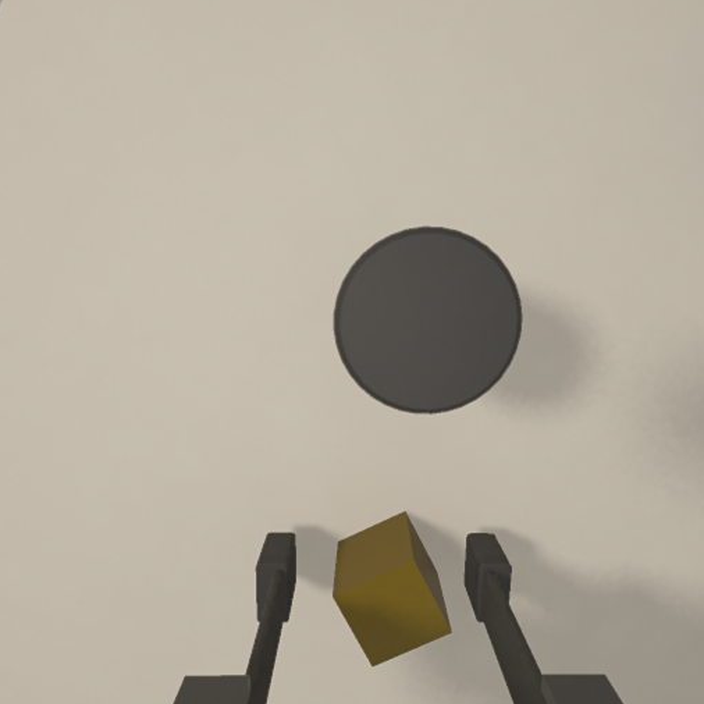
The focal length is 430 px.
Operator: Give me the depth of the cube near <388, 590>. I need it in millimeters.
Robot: 130 millimeters or so.
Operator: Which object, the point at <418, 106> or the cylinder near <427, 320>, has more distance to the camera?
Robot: Probably the point at <418, 106>.
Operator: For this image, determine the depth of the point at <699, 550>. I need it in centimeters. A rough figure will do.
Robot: Depth: 15 centimeters.
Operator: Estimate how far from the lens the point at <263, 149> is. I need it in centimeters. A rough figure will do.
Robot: I'd say 13 centimeters.
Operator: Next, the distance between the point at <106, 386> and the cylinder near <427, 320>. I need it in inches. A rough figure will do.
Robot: Roughly 5 inches.
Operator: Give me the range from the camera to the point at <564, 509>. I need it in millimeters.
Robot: Depth: 153 millimeters.
